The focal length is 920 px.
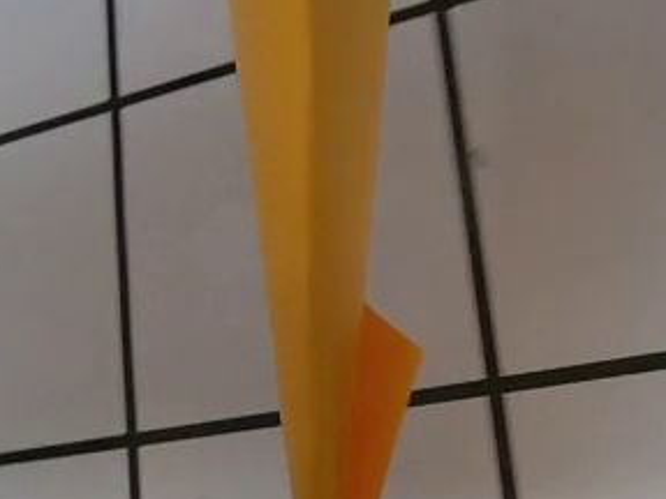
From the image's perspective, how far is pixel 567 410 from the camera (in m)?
0.20

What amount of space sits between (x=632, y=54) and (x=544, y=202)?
0.04 metres

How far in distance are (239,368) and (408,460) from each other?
52mm

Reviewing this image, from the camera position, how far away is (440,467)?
0.696ft

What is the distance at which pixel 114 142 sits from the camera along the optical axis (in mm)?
271

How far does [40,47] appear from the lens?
0.956ft

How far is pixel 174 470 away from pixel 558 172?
123mm

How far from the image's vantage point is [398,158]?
0.24m

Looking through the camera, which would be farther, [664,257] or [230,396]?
[230,396]

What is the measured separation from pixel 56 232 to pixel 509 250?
0.442ft

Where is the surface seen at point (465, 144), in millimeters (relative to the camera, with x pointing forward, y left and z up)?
(230, -33, 26)

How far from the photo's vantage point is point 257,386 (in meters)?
0.23

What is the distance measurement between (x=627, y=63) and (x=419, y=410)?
0.10 m

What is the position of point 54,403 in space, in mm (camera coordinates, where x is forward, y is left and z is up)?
(257, 80, -44)

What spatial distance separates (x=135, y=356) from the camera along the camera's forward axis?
0.823 ft

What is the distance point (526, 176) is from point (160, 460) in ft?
0.39

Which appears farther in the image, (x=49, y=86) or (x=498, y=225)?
(x=49, y=86)

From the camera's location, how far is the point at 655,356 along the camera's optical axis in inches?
7.92

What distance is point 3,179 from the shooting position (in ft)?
0.93

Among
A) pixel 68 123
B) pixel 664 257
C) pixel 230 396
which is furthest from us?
pixel 68 123

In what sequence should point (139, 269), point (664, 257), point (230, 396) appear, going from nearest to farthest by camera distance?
point (664, 257) < point (230, 396) < point (139, 269)

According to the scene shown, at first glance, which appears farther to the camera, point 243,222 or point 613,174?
point 243,222

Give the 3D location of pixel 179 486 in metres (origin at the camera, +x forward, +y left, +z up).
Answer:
(0.236, 0.041, -0.062)
